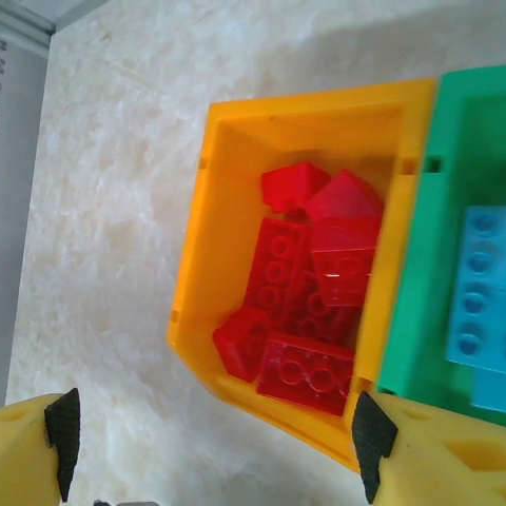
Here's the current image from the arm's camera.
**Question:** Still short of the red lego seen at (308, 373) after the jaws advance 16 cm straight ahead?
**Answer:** No.

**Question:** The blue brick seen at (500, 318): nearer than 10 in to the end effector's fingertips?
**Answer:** Yes.

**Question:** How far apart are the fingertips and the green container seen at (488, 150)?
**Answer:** 17 cm.

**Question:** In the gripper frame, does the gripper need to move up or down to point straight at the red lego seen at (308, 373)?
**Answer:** Down.

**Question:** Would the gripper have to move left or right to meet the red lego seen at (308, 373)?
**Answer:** Right.

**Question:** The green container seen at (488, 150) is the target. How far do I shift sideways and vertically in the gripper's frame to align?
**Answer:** Right: 12 cm / up: 4 cm.

